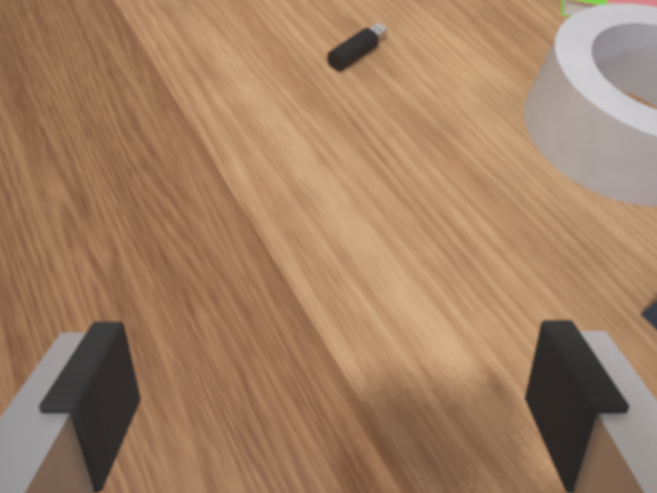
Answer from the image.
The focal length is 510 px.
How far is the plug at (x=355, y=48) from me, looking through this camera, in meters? 0.315 meters
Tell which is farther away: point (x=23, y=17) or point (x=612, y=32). Point (x=23, y=17)
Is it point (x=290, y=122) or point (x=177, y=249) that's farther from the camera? Point (x=177, y=249)
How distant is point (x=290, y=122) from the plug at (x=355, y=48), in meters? 0.070 meters
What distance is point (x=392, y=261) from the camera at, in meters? 0.250 meters
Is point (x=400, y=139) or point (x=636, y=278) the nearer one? Point (x=636, y=278)
